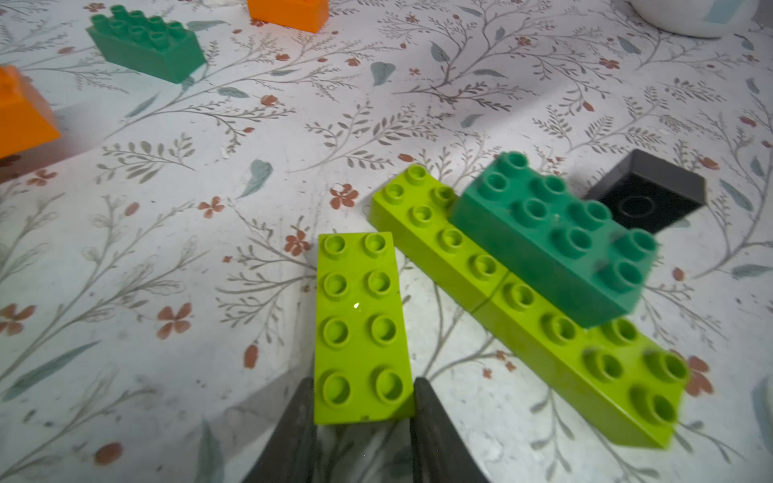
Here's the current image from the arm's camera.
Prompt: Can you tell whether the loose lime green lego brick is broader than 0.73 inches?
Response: yes

